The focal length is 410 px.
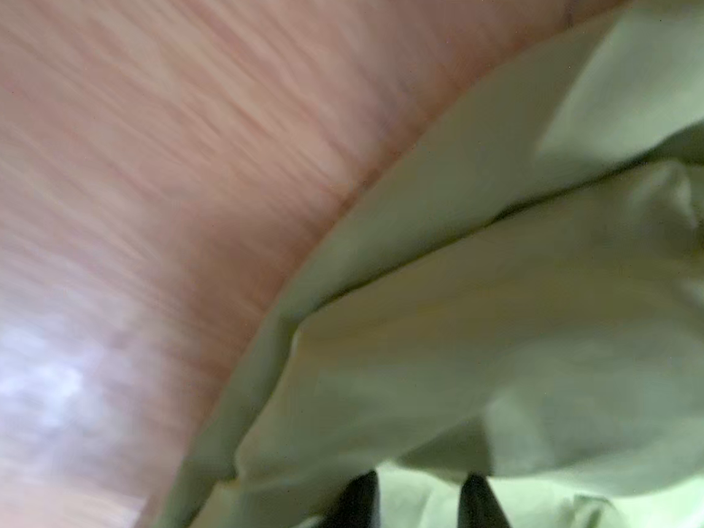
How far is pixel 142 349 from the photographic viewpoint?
79 mm

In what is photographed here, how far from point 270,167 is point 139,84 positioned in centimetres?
2.2

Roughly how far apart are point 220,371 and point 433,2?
0.076m

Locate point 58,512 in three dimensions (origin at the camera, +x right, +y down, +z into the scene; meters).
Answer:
(-0.052, 0.042, 0.084)

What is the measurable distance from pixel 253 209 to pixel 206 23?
28mm

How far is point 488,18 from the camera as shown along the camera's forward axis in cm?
7.7

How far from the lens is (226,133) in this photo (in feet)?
0.240

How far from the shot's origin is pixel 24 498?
3.21 inches

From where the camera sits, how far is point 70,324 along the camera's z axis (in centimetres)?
7.6

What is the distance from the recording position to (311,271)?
0.266 feet

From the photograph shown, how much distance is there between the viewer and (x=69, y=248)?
7.3cm

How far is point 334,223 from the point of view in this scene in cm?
8.1

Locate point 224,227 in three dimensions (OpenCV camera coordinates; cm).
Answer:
(-2.1, -0.6, 7.7)

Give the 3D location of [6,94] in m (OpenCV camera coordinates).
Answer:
(-0.047, -0.022, 0.066)

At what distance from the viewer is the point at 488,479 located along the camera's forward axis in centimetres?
9.2

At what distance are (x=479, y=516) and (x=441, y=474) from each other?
17 mm

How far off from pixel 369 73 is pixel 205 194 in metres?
0.035
